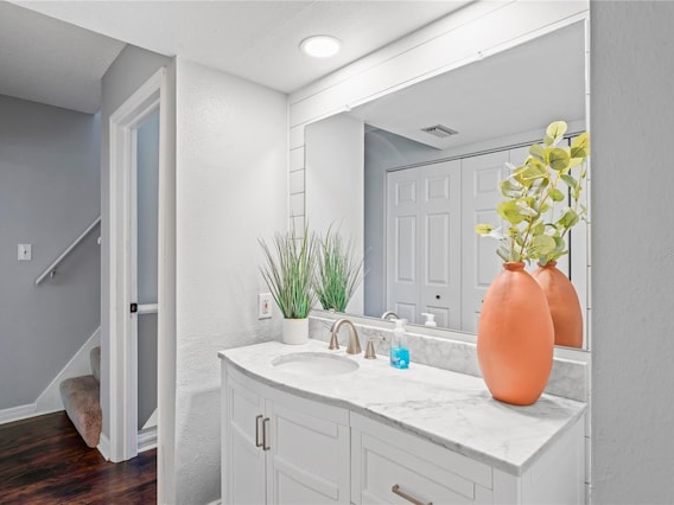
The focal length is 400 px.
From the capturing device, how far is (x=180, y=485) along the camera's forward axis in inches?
66.2

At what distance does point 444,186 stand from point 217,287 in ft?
3.50

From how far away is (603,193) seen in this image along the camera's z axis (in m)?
0.53

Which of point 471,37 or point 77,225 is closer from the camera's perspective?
point 471,37

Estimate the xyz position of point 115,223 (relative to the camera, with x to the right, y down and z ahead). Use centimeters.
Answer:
(-128, -17, 230)

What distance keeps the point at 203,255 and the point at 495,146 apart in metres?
1.25

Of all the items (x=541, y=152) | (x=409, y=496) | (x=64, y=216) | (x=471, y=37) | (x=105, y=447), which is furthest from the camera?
(x=64, y=216)

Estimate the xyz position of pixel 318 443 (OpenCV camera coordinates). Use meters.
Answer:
(-0.05, 0.56, 1.17)

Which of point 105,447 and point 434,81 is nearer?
point 434,81

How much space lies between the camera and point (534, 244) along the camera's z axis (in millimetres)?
1097

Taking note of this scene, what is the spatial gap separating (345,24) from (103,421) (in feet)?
8.48

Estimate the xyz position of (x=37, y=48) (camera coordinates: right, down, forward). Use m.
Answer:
(-1.67, -1.14, 2.21)

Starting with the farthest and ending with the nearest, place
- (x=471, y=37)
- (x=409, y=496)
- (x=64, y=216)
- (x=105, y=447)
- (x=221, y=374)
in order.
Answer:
(x=64, y=216), (x=105, y=447), (x=221, y=374), (x=471, y=37), (x=409, y=496)

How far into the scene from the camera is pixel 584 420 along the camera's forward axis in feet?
3.54

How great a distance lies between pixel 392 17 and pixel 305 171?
796 mm

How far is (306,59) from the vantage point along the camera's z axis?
1.72 metres

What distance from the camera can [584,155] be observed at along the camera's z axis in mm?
1109

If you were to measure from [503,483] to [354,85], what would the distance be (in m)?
1.54

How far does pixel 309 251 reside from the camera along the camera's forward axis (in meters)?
1.93

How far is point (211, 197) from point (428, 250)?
3.21 ft

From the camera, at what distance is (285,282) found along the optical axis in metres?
1.83

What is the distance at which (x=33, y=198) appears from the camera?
2.98 metres

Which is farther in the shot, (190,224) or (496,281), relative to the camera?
(190,224)
